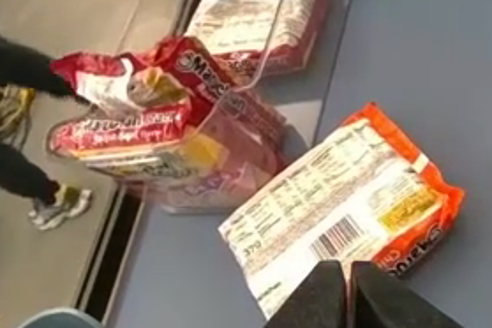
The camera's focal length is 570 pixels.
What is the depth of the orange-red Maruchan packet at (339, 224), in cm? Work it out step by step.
Real size ~ 12.7 cm
Endpoints: (253, 294), (425, 156)
Size in the image = sqrt((425 - 253)**2 + (294 - 156)**2) = 221 px
Depth = focal length * real size / size in the image = 570 * 12.7 / 221 = 32.8 cm
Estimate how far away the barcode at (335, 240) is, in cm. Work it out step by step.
Real size ~ 2.8 cm
Endpoints: (318, 256), (355, 224)
Size in the image = sqrt((355 - 318)**2 + (256 - 224)**2) = 49 px
Depth = focal length * real size / size in the image = 570 * 2.8 / 49 = 32.6 cm
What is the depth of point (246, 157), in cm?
36.5
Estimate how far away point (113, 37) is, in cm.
255.9
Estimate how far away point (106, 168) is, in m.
0.369
